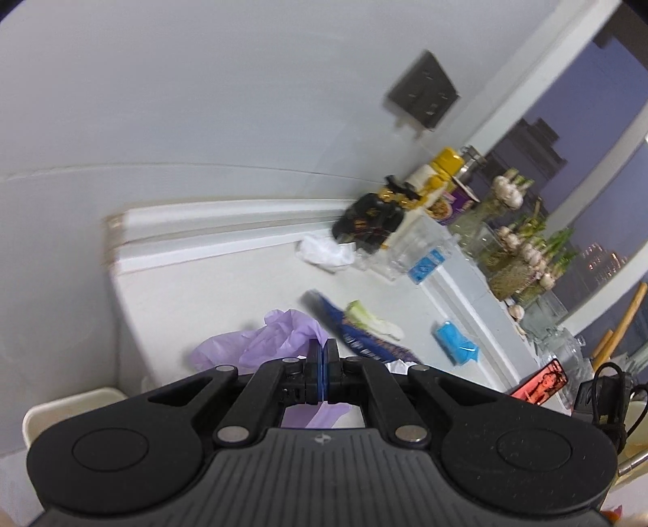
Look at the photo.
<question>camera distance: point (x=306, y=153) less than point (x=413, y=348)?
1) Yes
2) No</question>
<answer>1) Yes</answer>
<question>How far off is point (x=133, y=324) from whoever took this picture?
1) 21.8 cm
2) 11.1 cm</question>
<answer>1) 21.8 cm</answer>
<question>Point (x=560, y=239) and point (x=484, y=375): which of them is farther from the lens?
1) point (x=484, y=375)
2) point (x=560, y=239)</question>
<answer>1) point (x=484, y=375)</answer>
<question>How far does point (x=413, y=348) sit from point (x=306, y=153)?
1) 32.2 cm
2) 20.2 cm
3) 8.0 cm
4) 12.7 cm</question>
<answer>1) 32.2 cm</answer>
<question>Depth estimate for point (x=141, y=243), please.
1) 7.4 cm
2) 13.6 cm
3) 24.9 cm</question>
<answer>3) 24.9 cm</answer>
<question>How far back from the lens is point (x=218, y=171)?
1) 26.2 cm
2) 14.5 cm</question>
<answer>1) 26.2 cm</answer>
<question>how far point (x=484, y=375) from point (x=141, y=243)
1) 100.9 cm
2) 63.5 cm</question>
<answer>2) 63.5 cm</answer>
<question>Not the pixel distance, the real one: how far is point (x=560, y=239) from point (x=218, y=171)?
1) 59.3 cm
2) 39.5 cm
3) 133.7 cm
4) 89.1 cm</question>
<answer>1) 59.3 cm</answer>
